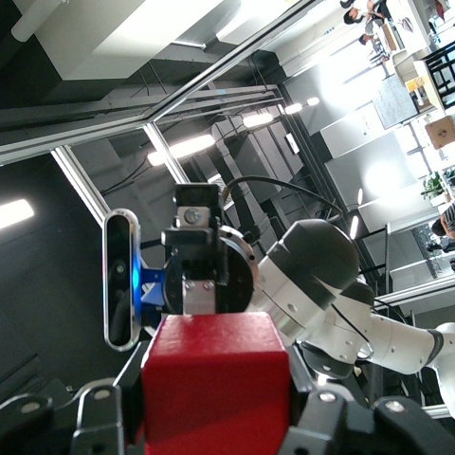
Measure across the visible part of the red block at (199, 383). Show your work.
Physical size ≈ 5.1 cm
Opposite edges: (142, 383), (289, 383)
Apparent size = 289 - 142 = 147 px
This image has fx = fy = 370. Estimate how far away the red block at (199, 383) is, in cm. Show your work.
Distance = focal length × physical size / apparent size = 370 × 5.1 / 147 = 12.8 cm
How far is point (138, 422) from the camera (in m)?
0.131
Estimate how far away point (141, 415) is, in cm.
13.4
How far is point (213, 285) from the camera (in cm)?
22.4
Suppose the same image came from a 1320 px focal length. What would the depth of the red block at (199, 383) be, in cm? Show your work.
Distance = focal length × physical size / apparent size = 1320 × 5.1 / 147 = 45.8 cm
